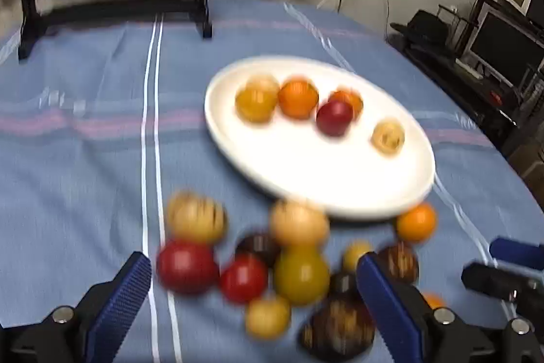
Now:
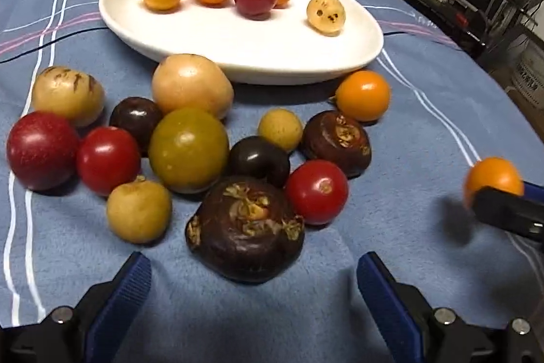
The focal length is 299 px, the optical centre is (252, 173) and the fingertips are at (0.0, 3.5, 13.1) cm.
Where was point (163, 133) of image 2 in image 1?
[286, 266]
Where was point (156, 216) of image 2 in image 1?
[283, 325]
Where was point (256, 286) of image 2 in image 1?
out of view
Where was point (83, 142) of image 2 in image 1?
[225, 268]
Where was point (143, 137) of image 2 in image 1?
[266, 261]
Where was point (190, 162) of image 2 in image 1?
[307, 290]
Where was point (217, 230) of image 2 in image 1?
[326, 335]
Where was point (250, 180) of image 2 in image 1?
[345, 300]
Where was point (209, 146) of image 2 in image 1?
[320, 279]
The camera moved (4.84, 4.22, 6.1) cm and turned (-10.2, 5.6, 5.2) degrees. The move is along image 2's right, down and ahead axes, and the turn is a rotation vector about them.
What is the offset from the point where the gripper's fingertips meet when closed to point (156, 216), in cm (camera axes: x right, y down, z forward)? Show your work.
In image 1: (283, 325)
Lens distortion: too large to triangulate
Estimated depth: about 11.7 cm
Right of the camera: about -3.9 cm
Down from the camera: about 1.8 cm
Offset = (right, down, depth) - fingertips = (-3.9, 1.8, 11.7) - (0.0, 3.5, 13.1) = (-3.9, -1.7, -1.4) cm
Would closing now pinch that exact spot? no
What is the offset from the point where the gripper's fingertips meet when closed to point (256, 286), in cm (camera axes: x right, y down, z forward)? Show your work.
In image 1: out of view, so can't triangulate
Estimated depth: about 12.1 cm
Right of the camera: about 0.2 cm
Down from the camera: about 4.8 cm
Offset = (right, down, depth) - fingertips = (0.2, 4.8, 12.1) - (0.0, 3.5, 13.1) = (0.2, 1.3, -1.0) cm
Would closing now pinch that exact spot? maybe
